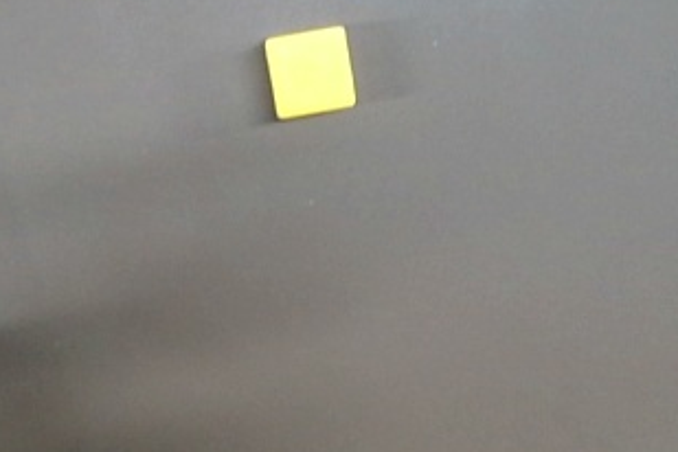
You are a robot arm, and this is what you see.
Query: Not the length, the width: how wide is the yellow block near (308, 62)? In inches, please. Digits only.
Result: 2.0
